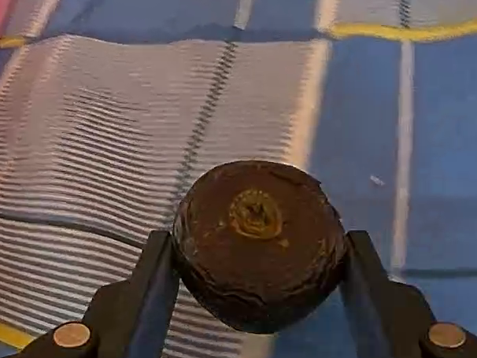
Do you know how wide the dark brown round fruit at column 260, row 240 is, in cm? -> Roughly 3.8 centimeters.
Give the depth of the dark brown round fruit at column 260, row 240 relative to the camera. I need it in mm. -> Roughly 105 millimeters.
